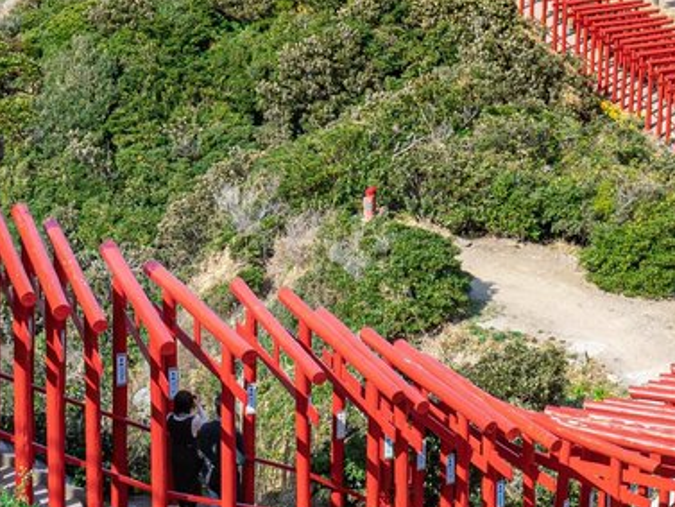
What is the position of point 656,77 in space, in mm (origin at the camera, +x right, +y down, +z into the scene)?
(5709, -3146, 31608)

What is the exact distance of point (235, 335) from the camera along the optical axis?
15495mm

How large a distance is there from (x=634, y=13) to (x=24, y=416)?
21.3 metres

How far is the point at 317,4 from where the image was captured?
36596 mm

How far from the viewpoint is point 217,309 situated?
2563cm

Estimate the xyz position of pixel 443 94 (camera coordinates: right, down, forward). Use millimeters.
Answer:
(1769, -2676, 29865)

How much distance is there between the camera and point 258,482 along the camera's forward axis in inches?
733

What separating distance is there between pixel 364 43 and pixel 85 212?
21.2ft

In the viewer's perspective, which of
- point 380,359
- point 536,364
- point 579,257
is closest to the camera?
point 380,359

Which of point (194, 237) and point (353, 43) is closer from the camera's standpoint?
point (194, 237)

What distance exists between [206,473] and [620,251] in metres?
9.36

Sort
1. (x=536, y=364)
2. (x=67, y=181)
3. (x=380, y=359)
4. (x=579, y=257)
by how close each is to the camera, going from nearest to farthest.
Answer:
1. (x=380, y=359)
2. (x=536, y=364)
3. (x=579, y=257)
4. (x=67, y=181)

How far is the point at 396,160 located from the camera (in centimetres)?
2750

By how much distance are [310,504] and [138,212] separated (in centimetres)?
1508

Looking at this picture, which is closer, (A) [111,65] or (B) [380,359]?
(B) [380,359]

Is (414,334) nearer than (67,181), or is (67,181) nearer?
(414,334)

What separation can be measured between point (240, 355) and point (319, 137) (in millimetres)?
14523

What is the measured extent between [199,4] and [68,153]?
18.6 feet

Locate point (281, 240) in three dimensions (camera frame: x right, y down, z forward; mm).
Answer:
(-811, -187, 26401)

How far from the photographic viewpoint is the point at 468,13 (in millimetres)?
34206

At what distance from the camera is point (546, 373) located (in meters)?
20.9

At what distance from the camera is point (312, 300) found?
24162 millimetres

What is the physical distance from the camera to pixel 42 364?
22008 millimetres
